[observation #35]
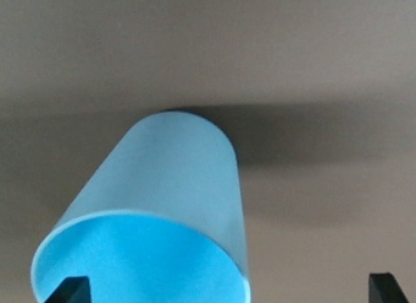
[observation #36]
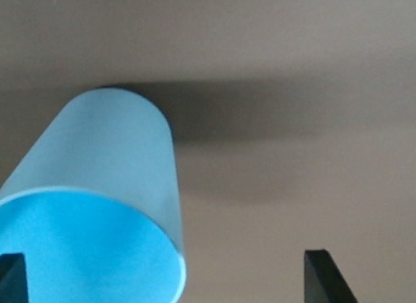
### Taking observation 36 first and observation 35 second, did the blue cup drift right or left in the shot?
Right

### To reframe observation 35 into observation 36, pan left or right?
Right

